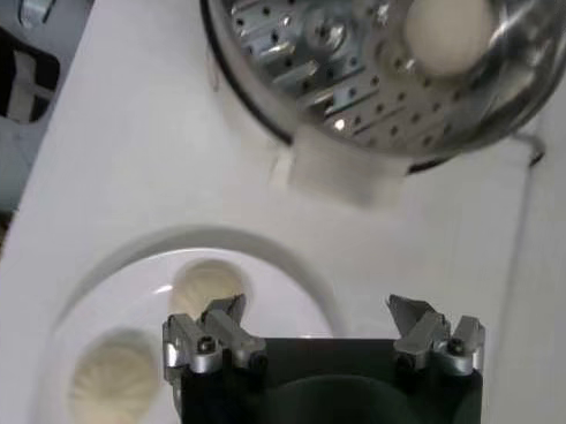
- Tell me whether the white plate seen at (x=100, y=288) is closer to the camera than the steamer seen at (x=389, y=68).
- no
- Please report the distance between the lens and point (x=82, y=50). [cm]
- Looks like 43 centimeters.
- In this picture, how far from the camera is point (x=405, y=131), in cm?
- The depth is 33 centimeters.
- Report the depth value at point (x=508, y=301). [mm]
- It's roughly 495 millimeters from the lens.
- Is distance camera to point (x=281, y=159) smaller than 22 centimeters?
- no
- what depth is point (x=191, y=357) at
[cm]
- Around 14 centimeters.
